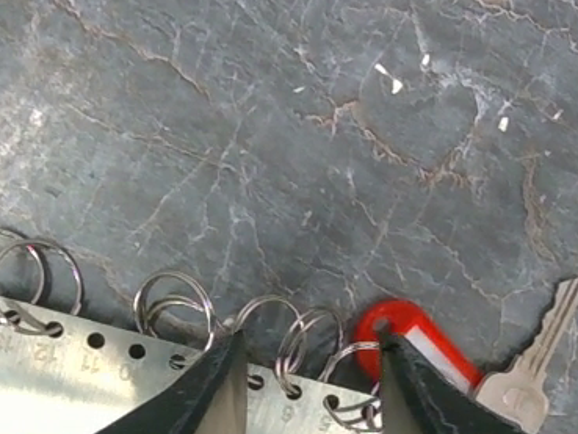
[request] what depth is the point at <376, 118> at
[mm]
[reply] 177 millimeters.
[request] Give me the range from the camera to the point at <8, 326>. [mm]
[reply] 160 millimeters.
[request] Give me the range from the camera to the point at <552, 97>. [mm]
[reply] 183 millimeters.
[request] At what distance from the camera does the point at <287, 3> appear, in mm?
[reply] 173 millimeters.
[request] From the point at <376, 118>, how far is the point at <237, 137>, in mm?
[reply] 36 millimeters.
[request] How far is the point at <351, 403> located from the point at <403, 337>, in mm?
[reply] 23 millimeters.
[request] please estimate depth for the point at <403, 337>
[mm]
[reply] 168 millimeters.
